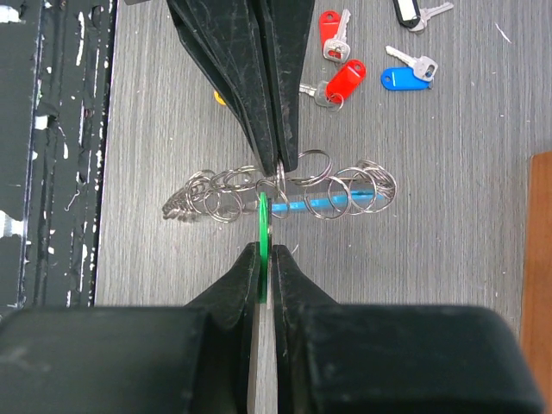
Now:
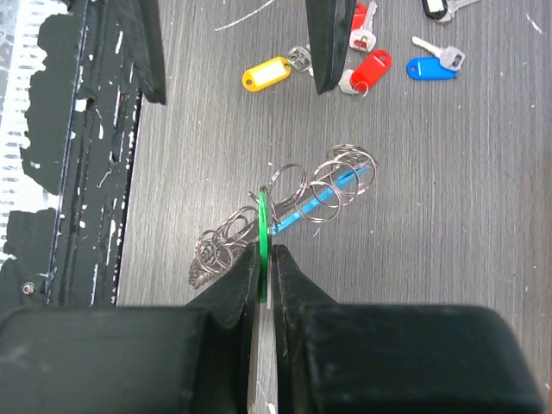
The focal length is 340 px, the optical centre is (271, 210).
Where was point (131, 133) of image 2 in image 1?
[99, 151]
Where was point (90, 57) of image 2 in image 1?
[49, 70]
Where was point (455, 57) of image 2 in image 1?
[429, 67]
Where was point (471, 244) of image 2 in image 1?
[445, 253]
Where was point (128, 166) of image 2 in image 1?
[97, 187]
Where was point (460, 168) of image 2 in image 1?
[434, 179]
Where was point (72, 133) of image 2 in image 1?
[34, 153]
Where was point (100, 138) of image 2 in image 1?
[65, 158]
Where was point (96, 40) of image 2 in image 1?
[53, 50]
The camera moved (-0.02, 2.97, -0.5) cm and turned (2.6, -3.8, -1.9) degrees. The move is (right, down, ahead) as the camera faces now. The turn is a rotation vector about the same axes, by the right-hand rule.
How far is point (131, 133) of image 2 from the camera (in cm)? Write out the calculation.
In image 1: (99, 151)
Lens distortion: small
Without the rotation = (99, 151) rotated by (-2.6, 3.8, 1.9) degrees = (129, 163)
Shift in y = 163 - 133 = 30 px
Pixels from centre = 163 - 210 = -47 px
Depth = (focal length · move down - pixels from centre · move ahead) / shift = (340 · 2.97 - (-47) · (-0.5)) / 30 = (1009.8 - 23.5) / 30 = 986.3 / 30 = 32.9 cm
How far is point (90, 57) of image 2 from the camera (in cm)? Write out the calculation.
In image 1: (49, 70)
Lens distortion: small
Without the rotation = (49, 70) rotated by (-2.6, 3.8, 1.9) degrees = (87, 86)
Shift in y = 86 - 57 = 29 px
Pixels from centre = 86 - 210 = -124 px
Depth = (focal length · move down - pixels from centre · move ahead) / shift = (340 · 2.97 - (-124) · (-0.5)) / 29 = (1009.8 - 62) / 29 = 947.8 / 29 = 32.7 cm
